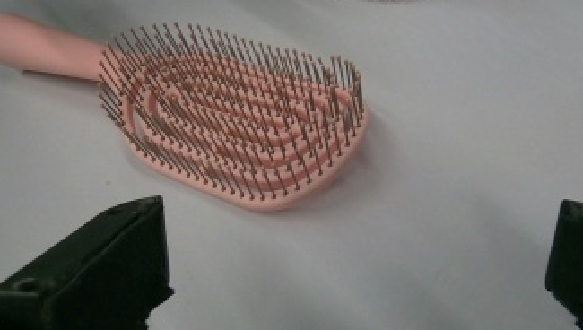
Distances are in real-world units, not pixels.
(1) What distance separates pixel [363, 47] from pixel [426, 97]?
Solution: 4.9cm
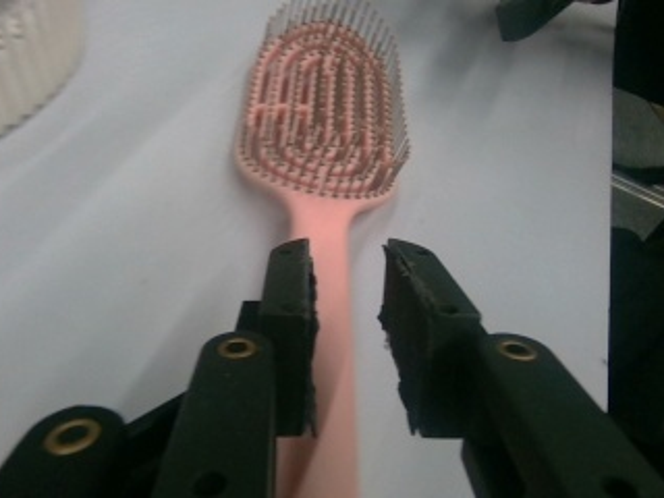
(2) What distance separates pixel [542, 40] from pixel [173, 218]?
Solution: 28.9cm
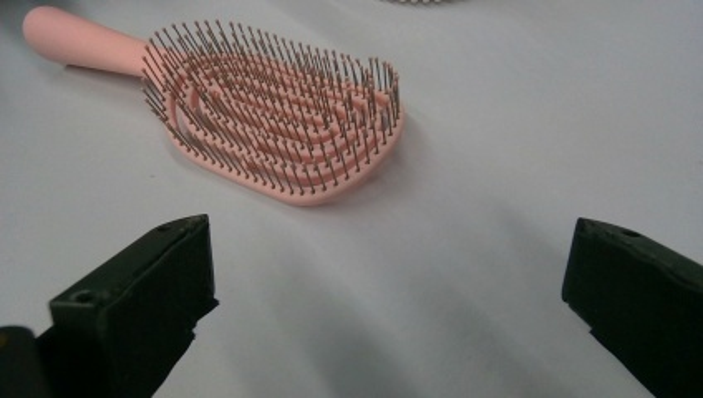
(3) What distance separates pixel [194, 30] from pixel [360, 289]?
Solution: 20.0cm
